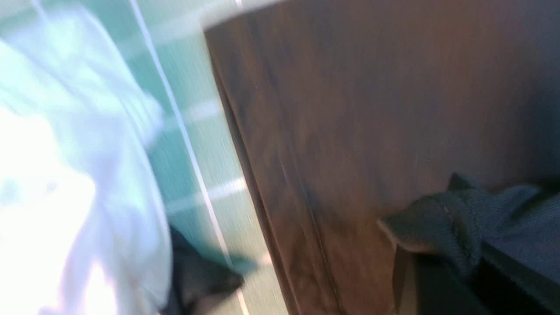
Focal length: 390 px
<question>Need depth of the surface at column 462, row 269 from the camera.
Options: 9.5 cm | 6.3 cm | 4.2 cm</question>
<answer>9.5 cm</answer>
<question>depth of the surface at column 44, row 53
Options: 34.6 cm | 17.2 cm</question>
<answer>17.2 cm</answer>
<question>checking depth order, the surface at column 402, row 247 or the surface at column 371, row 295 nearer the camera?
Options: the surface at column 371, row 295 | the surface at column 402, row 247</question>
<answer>the surface at column 402, row 247</answer>
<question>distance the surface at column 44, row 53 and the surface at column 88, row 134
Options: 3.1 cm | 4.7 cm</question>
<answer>4.7 cm</answer>
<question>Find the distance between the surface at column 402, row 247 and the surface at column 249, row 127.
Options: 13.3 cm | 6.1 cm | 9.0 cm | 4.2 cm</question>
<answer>9.0 cm</answer>
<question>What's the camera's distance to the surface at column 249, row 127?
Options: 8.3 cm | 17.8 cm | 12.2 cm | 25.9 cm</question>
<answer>17.8 cm</answer>
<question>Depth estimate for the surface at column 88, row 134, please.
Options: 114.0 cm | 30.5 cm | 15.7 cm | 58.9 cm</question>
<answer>15.7 cm</answer>
